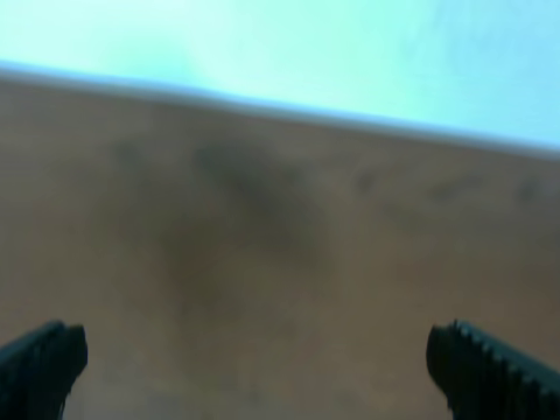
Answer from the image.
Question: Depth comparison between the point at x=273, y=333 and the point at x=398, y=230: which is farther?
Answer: the point at x=398, y=230

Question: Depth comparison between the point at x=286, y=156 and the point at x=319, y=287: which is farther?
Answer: the point at x=286, y=156

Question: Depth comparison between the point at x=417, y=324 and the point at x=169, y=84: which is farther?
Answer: the point at x=169, y=84

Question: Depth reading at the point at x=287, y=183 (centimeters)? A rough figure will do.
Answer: 45cm

